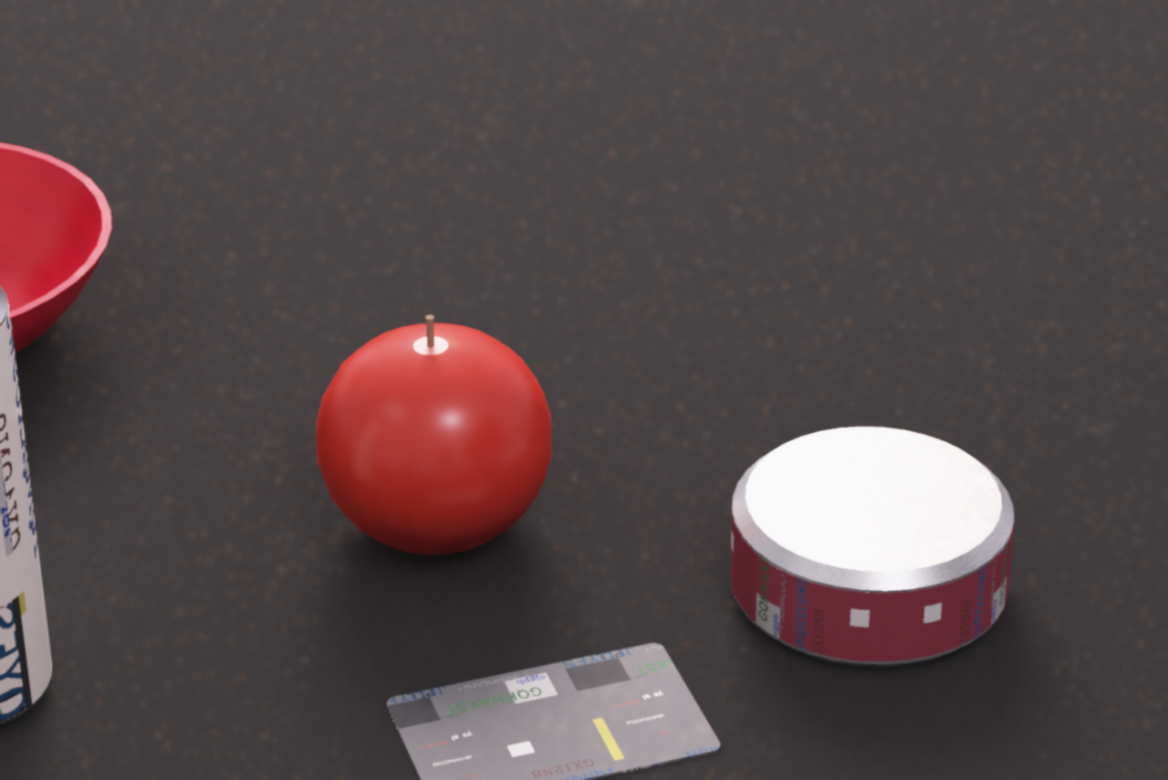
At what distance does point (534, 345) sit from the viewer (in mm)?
1098

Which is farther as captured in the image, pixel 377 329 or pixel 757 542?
pixel 377 329

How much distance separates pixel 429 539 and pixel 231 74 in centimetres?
36.6

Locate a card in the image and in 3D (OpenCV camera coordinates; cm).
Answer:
(557, 721), at (-0.8, 9.6, 92.1)

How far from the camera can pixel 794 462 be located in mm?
973

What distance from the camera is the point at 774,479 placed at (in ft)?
3.165

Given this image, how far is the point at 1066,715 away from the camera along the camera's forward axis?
923mm

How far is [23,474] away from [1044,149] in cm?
48.2

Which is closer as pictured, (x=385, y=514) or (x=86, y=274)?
(x=385, y=514)

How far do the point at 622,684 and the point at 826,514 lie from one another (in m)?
0.080

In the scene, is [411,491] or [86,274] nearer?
[411,491]

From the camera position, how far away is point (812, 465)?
3.187ft

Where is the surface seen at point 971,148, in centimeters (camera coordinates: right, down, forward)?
(14.9, -9.3, 121.9)

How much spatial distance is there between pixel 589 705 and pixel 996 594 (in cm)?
12.8

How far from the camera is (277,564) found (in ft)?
3.245

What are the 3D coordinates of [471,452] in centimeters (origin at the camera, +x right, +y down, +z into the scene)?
(-3.4, 1.9, 95.3)

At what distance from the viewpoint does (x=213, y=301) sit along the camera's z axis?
112.5 cm

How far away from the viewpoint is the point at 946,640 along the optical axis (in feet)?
3.080
